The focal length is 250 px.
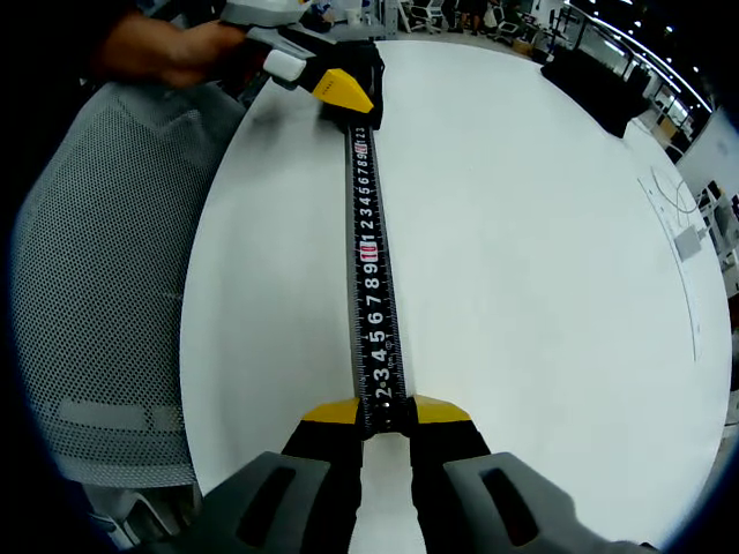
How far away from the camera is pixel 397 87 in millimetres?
237

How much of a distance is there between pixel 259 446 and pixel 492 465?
0.444 ft

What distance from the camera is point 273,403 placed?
12.5cm

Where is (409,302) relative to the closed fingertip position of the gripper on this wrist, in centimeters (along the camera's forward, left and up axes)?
(1.8, -1.4, 5.0)

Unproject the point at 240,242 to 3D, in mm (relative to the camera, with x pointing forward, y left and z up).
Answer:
(164, 105, 30)

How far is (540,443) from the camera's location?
107 millimetres

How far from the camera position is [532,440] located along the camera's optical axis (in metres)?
0.108

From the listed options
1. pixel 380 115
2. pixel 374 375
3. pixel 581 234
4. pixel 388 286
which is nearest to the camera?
pixel 374 375

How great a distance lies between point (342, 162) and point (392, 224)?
0.253ft

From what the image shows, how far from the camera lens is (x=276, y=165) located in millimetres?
191

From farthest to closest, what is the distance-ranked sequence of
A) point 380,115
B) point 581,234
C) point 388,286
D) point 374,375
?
point 380,115 → point 581,234 → point 388,286 → point 374,375

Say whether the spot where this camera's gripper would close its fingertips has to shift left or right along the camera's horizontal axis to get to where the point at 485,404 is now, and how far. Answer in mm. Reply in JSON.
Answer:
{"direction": "right", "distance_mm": 58}

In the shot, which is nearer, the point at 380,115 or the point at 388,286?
the point at 388,286

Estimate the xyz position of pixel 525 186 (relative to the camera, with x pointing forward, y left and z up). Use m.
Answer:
(0.173, -0.127, 0.084)

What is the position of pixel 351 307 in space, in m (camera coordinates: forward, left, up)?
(0.136, 0.015, -0.014)

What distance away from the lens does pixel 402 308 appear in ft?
0.467

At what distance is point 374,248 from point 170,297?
18.7cm

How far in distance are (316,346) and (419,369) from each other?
60mm

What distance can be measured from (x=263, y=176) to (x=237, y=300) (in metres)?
0.115

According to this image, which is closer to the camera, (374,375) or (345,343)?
(374,375)

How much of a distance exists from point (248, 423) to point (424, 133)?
272 millimetres

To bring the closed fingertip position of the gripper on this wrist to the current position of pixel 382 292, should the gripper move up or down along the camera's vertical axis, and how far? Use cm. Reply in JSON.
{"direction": "up", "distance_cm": 5.7}

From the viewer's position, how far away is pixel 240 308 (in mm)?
146

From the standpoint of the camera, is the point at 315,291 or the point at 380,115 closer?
the point at 315,291

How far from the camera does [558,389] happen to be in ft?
0.388

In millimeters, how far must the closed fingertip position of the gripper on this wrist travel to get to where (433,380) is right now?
28

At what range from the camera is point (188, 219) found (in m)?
0.190
